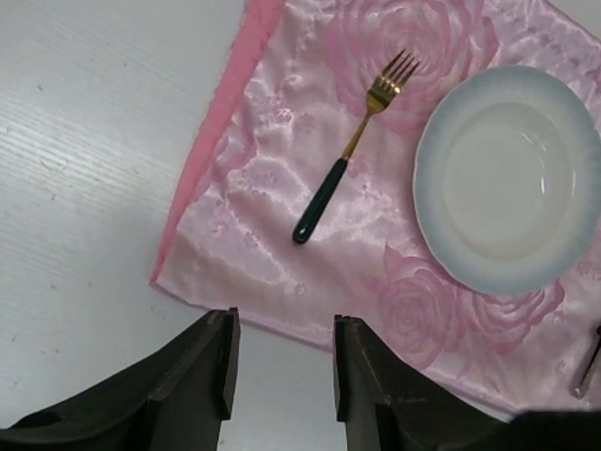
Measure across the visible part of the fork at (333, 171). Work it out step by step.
Real size ~ 19.2 cm
Edge pixels: (292, 238), (407, 54)
Size in pixels = sqrt((407 - 292)**2 + (238 - 54)**2) = 217 px
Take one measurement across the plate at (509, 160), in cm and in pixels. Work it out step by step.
Real size ~ 20.6 cm
Edge pixels: (509, 66), (509, 295)
Size in pixels = 295 - 66 = 229 px
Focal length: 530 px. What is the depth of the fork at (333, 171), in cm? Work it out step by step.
Distance = focal length * real size / size in pixels = 530 * 19.2 / 217 = 46.9 cm
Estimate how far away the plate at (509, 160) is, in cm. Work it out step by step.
Distance = focal length * real size / size in pixels = 530 * 20.6 / 229 = 47.7 cm
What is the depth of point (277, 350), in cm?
47.2
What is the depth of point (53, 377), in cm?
41.8
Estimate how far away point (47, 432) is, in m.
0.066
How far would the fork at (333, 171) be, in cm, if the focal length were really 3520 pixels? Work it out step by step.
Distance = focal length * real size / size in pixels = 3520 * 19.2 / 217 = 311.4 cm
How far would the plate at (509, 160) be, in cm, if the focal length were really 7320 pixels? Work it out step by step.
Distance = focal length * real size / size in pixels = 7320 * 20.6 / 229 = 658.5 cm
